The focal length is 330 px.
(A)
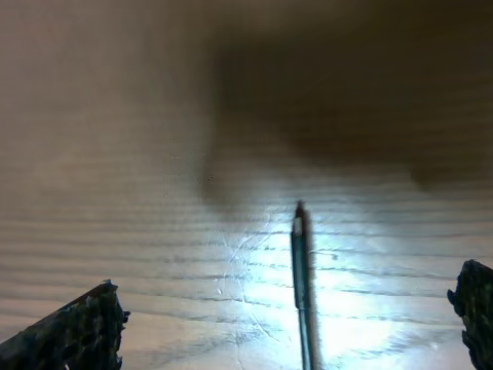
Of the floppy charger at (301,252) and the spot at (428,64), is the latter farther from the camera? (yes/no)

No

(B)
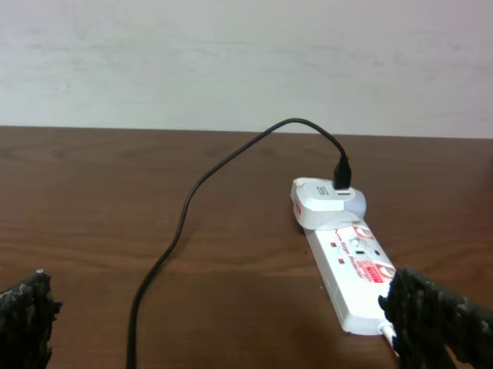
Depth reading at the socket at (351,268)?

About 0.306 m

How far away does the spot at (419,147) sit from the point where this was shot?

About 0.601 m

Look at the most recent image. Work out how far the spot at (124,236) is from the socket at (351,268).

About 0.229 m

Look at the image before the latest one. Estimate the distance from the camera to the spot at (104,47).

About 0.141 m

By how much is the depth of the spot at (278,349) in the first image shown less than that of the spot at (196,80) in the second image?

0.418 m

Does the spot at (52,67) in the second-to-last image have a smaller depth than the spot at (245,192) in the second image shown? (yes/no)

Yes

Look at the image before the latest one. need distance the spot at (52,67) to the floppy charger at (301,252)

About 0.132 m

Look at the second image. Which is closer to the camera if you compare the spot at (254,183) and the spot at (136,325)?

The spot at (136,325)

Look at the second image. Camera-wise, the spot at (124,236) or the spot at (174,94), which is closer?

The spot at (124,236)

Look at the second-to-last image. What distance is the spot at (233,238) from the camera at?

About 0.143 m

